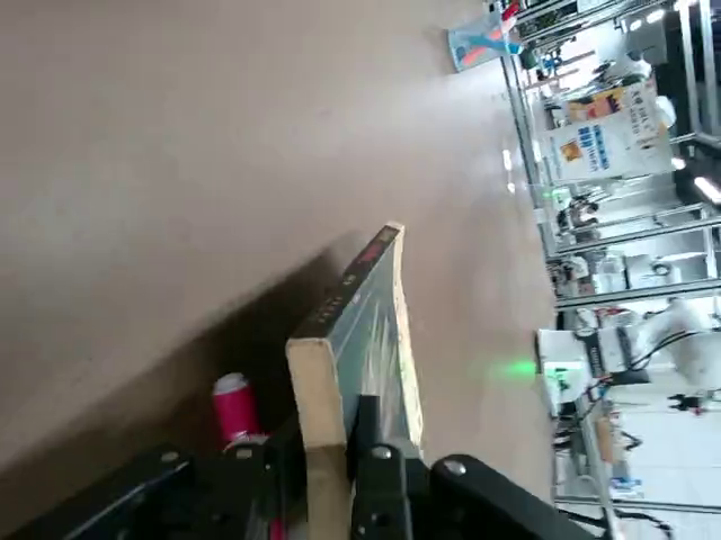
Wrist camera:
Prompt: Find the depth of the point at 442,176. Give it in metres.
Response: 0.616

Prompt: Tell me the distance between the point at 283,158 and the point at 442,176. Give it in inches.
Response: 14.8

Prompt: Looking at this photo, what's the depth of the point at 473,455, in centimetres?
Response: 52.5

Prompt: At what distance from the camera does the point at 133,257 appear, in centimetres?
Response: 17.9

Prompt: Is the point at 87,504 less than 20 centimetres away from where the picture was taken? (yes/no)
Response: Yes

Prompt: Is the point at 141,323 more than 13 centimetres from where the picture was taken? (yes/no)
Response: Yes

